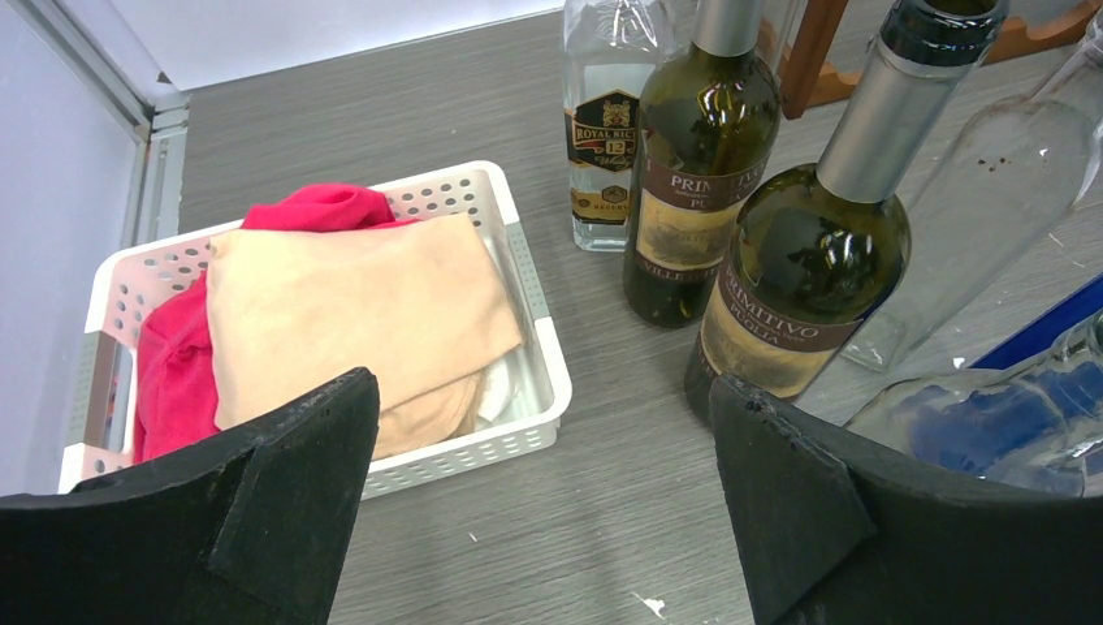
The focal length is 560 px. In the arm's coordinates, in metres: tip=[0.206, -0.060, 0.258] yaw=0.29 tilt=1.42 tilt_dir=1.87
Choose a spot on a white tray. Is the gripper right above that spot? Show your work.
White tray: pixel (147, 272)
Where the gripper would land: (572, 545)
Offset right in the picture ≈ -0.307 m
Offset up in the picture ≈ 0.177 m
Picture right, in the arm's axes = (cos(yaw), sin(yaw)) = (cos(0.29), sin(0.29)) = (0.958, 0.286)
Picture up, in the arm's axes = (-sin(yaw), cos(yaw)) = (-0.286, 0.958)
Move = offset right × picture right + offset up × picture up = -0.307 × (0.958, 0.286) + 0.177 × (-0.286, 0.958) = (-0.345, 0.082) m
Goal = tip + move = (0.206, -0.060) + (-0.345, 0.082) = (-0.139, 0.022) m
Length of the move = √((-0.345)² + 0.082²) = 0.355 m
Lined up (within 0.02 m)? 0.355 ≥ 0.02, so no
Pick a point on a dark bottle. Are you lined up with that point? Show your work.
Dark bottle: pixel (710, 100)
Where the gripper would land: (572, 545)
Offset right in the picture ≈ 0.073 m
Offset up in the picture ≈ 0.159 m
Picture right, in the arm's axes = (cos(yaw), sin(yaw)) = (cos(0.29), sin(0.29)) = (0.958, 0.286)
Picture up, in the arm's axes = (-sin(yaw), cos(yaw)) = (-0.286, 0.958)
Move = offset right × picture right + offset up × picture up = 0.073 × (0.958, 0.286) + 0.159 × (-0.286, 0.958) = (0.024, 0.173) m
Goal = tip + move = (0.206, -0.060) + (0.024, 0.173) = (0.230, 0.113) m
Length of the move = √(0.024² + 0.173²) = 0.175 m
Lined up (within 0.02 m)? 0.175 ≥ 0.02, so no
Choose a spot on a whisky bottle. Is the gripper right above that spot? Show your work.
Whisky bottle: pixel (618, 31)
Where the gripper would land: (572, 545)
Offset right in the picture ≈ 0.036 m
Offset up in the picture ≈ 0.228 m
Picture right, in the arm's axes = (cos(yaw), sin(yaw)) = (cos(0.29), sin(0.29)) = (0.958, 0.286)
Picture up, in the arm's axes = (-sin(yaw), cos(yaw)) = (-0.286, 0.958)
Move = offset right × picture right + offset up × picture up = 0.036 × (0.958, 0.286) + 0.228 × (-0.286, 0.958) = (-0.031, 0.229) m
Goal = tip + move = (0.206, -0.060) + (-0.031, 0.229) = (0.175, 0.169) m
Length of the move = √((-0.031)² + 0.229²) = 0.231 m
Lined up (within 0.02 m)? 0.231 ≥ 0.02, so no
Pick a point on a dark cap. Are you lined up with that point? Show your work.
Dark cap: pixel (939, 33)
Where the gripper would land: (572, 545)
Offset right in the picture ≈ 0.110 m
Offset up in the picture ≈ 0.081 m
Picture right, in the arm's axes = (cos(yaw), sin(yaw)) = (cos(0.29), sin(0.29)) = (0.958, 0.286)
Picture up, in the arm's axes = (-sin(yaw), cos(yaw)) = (-0.286, 0.958)
Move = offset right × picture right + offset up × picture up = 0.110 × (0.958, 0.286) + 0.081 × (-0.286, 0.958) = (0.082, 0.109) m
Goal = tip + move = (0.206, -0.060) + (0.082, 0.109) = (0.288, 0.049) m
Length of the move = √(0.082² + 0.109²) = 0.136 m
Lined up (within 0.02 m)? 0.136 ≥ 0.02, so no
